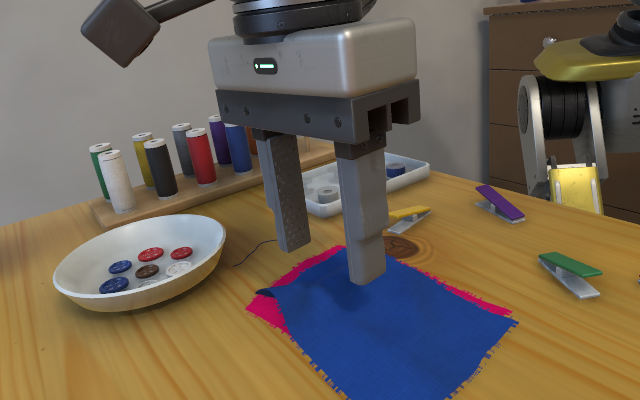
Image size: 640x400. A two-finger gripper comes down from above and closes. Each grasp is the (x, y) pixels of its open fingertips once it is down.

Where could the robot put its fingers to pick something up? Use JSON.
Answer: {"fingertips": [[518, 279], [610, 263]]}

